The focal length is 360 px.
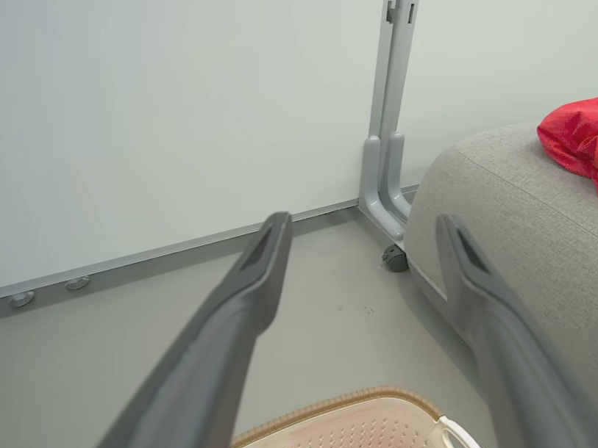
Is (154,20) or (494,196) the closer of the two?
(494,196)

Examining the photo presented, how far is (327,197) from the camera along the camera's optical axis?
80.6 centimetres

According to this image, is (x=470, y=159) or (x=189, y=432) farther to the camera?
(x=470, y=159)

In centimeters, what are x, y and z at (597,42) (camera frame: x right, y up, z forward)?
(86.4, 52.9, 89.3)

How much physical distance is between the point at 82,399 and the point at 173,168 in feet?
1.193

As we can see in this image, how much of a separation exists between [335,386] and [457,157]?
0.395 m

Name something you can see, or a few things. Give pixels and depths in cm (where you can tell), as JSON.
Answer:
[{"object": "grey post", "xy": [393, 98], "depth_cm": 72.9}, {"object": "castor", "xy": [395, 257]}, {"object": "white wall panel", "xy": [103, 98], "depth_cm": 53.4}]

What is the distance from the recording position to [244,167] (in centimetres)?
68.2

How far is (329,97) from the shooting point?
0.669 m

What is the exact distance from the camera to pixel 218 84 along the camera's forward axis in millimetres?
582

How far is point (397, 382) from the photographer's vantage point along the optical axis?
21.99 inches

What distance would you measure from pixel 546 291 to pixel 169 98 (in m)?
0.575

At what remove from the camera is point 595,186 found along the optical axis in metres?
0.374

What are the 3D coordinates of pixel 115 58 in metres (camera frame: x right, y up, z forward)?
(-0.247, 0.225, 0.511)

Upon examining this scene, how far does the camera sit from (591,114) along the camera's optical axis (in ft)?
1.204

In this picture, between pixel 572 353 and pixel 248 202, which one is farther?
pixel 248 202

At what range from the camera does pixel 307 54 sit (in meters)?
0.609

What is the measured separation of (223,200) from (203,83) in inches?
8.51
